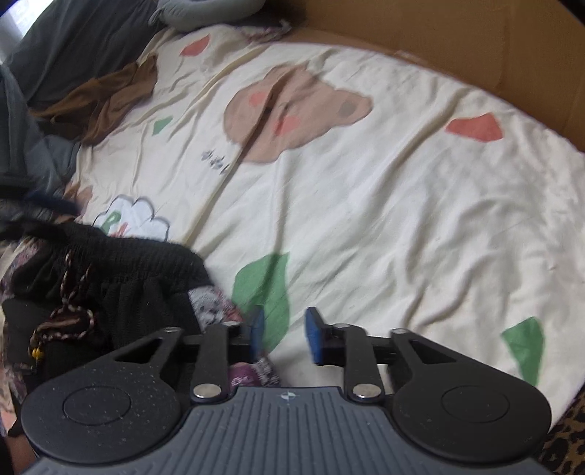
| the surface at 247,44 ↔ the ribbed waistband @ 120,270 distance | 0.54 m |
| the ribbed waistband @ 120,270 distance to camera | 0.20 m |
| point-to-point distance the bear-print patterned cloth @ 211,303–the surface at 501,202 | 0.26 m |
| camera depth of the surface at 247,44 | 0.47 m |
| the bear-print patterned cloth @ 211,303 depth (from camera) | 0.18 m |
